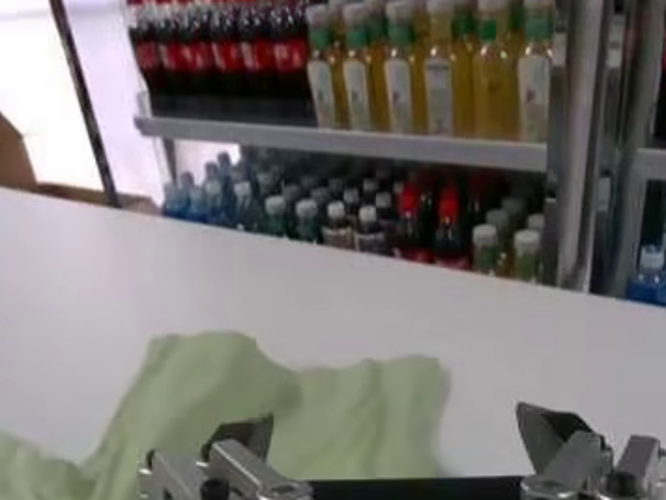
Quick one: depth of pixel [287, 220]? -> The camera is 123.0 centimeters from pixel [287, 220].
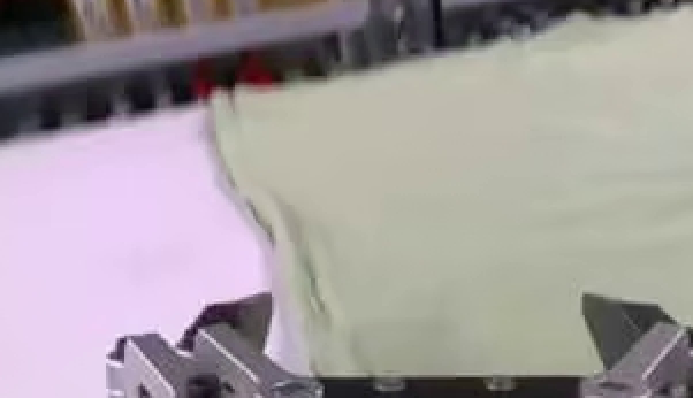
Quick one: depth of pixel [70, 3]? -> The camera is 107.1 centimeters from pixel [70, 3].
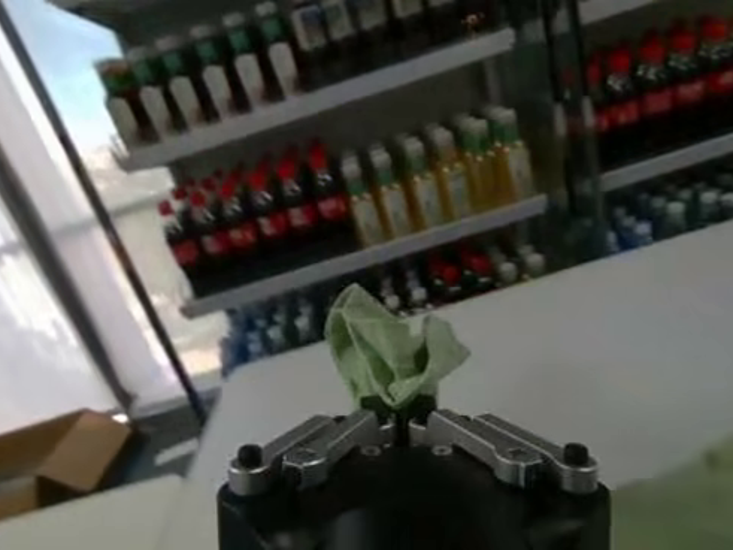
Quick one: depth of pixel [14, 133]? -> The camera is 164.4 centimeters from pixel [14, 133].
